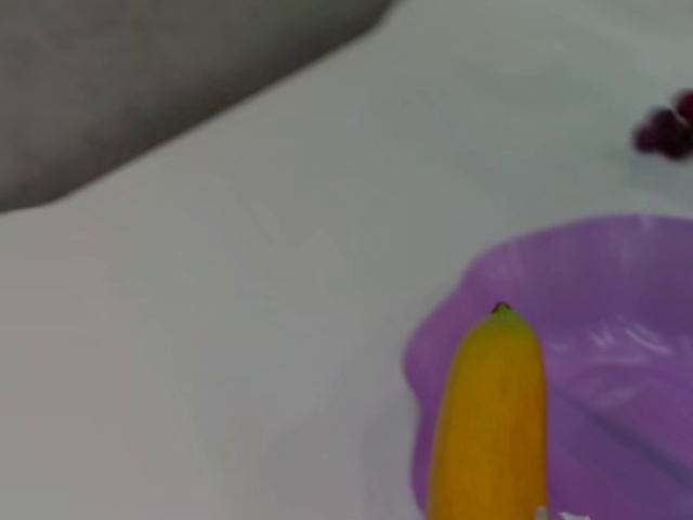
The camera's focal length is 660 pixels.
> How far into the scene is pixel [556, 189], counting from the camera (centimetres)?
44.1 cm
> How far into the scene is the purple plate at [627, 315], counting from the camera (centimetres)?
37.0 cm
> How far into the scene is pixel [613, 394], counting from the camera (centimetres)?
35.2 cm
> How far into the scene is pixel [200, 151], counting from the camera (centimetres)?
52.7 cm
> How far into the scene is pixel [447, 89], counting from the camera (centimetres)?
52.6 cm
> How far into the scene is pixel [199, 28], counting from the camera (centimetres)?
52.9 cm
